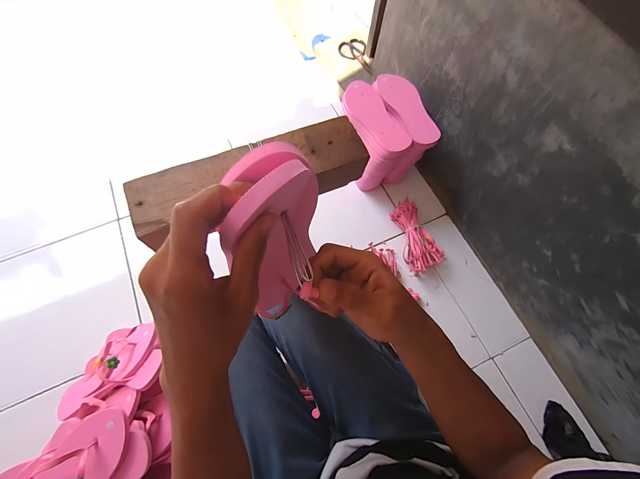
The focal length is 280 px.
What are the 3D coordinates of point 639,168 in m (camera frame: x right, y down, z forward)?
(0.481, -0.107, 0.423)

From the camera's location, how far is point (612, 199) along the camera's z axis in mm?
468

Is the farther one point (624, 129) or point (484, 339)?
point (484, 339)

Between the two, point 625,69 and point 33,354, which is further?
point 33,354

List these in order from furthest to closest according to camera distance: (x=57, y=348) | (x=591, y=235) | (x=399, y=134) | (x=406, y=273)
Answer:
(x=57, y=348), (x=406, y=273), (x=399, y=134), (x=591, y=235)

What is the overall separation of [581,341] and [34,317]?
1431 mm

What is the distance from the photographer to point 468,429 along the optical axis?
0.304 metres

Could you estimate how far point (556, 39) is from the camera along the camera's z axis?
18.16 inches

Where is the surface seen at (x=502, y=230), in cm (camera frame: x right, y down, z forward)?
(45.6, -2.2, 70.3)

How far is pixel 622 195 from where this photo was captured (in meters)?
0.454

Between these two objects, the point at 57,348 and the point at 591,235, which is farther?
the point at 57,348

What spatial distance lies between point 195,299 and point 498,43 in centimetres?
71.0

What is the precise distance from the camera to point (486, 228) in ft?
2.465

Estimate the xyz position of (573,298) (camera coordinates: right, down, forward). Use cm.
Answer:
(53.5, 12.4, 59.5)

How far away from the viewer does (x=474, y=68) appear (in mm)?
616

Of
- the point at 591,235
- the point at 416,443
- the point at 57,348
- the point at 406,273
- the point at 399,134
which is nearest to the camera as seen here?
the point at 416,443

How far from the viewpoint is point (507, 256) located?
715 mm

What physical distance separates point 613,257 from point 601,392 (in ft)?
1.066

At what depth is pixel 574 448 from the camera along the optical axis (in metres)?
0.605

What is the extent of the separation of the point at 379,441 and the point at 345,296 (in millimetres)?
318

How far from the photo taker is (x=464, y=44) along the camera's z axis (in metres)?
0.619

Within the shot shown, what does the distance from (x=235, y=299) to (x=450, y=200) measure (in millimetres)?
806

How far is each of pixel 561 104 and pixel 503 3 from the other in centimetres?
21.9
